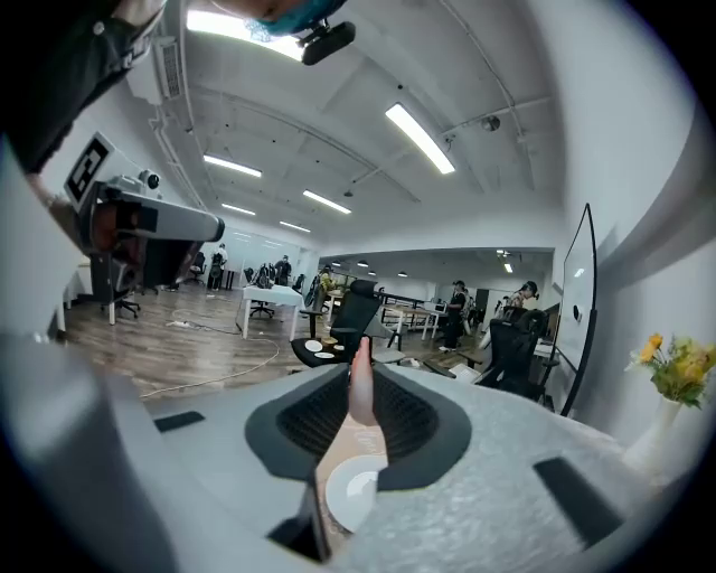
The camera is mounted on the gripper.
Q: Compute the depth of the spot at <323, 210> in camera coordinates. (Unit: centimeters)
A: 549.7 cm
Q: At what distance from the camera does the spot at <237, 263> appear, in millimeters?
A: 5049 mm
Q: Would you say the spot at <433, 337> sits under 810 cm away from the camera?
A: yes
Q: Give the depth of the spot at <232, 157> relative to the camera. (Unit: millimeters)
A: 3019 mm
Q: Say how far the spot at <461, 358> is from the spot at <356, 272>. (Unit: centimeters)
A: 387.3 cm
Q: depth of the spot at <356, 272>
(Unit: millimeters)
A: 5559 mm
